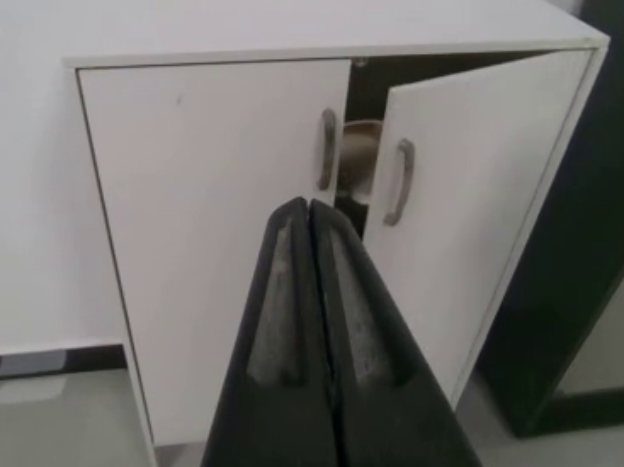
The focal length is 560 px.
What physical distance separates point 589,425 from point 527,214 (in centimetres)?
59.9

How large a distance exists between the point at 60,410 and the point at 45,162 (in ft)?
1.589

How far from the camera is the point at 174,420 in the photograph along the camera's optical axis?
2.675 feet

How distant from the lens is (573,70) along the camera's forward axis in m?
0.589

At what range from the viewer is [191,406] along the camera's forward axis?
80.2 centimetres

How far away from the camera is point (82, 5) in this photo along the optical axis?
552 mm

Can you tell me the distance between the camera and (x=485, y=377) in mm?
1135

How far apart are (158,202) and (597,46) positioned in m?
0.465

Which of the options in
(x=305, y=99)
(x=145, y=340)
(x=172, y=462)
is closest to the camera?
(x=305, y=99)

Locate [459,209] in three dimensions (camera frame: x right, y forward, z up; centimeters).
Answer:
(17.5, 68.4, 2.8)

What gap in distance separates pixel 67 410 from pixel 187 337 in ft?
1.447

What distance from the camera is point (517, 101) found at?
0.599 m

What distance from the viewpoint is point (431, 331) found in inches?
32.73

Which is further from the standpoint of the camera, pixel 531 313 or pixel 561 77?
pixel 531 313

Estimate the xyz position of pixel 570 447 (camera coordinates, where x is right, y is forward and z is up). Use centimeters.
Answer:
(47.4, 105.4, -39.7)

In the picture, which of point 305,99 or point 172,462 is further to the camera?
point 172,462

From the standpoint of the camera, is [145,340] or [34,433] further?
[34,433]

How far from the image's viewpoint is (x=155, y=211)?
0.573 metres

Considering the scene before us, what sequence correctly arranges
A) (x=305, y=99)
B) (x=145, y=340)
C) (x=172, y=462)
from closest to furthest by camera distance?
(x=305, y=99) < (x=145, y=340) < (x=172, y=462)

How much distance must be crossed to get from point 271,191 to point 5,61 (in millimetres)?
399

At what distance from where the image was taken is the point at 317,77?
1.714 ft

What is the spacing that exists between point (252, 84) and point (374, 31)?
133mm

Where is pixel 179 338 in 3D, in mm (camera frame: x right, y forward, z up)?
(-174, 706, -137)
